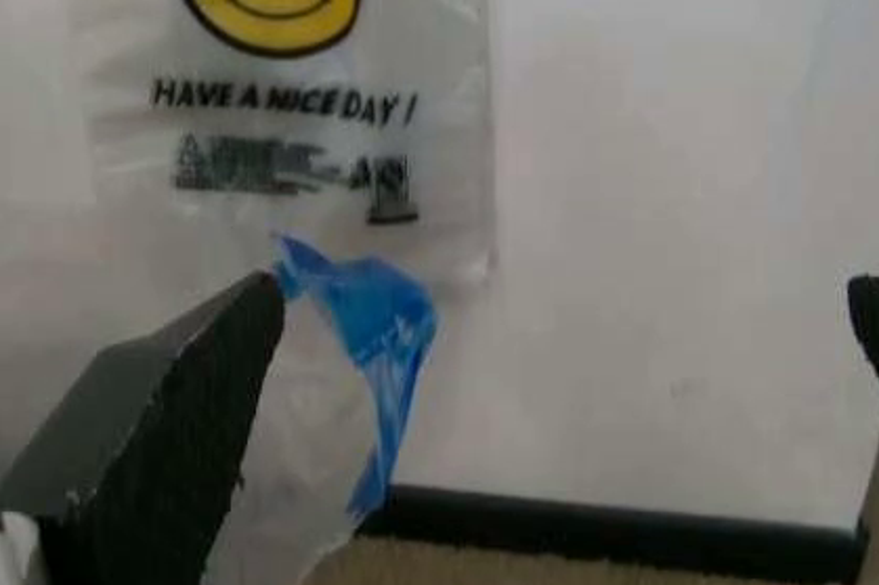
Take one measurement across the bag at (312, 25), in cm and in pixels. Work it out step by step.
Physical span ~ 30.1 cm
Opposite edges: (71, 31), (486, 22)
Span in the image = sqrt((486 - 71)**2 + (31 - 22)**2) = 415 px
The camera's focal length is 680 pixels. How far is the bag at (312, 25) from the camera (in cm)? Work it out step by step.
Distance = focal length * physical span / span in the image = 680 * 30.1 / 415 = 49.3 cm
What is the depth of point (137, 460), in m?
0.078
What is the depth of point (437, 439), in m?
0.630
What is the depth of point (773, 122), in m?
0.500
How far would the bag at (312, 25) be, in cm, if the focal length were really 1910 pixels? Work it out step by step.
Distance = focal length * physical span / span in the image = 1910 * 30.1 / 415 = 138.5 cm
